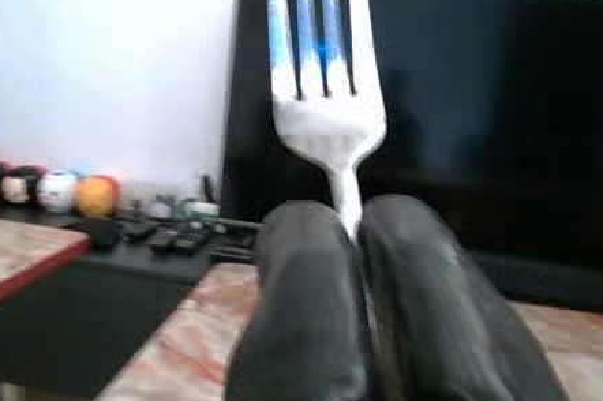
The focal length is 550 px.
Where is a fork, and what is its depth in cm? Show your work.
Pixel: (333, 127)
Edges: (273, 101), (381, 93)
Apparent size = sqrt((381 - 273)**2 + (101 - 93)**2) = 108 px
Actual size ~ 2.4 cm
Depth = focal length * actual size / apparent size = 550 * 2.4 / 108 = 12.2 cm
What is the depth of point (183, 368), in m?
0.48
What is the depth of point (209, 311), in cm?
60.9
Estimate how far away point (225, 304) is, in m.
0.64
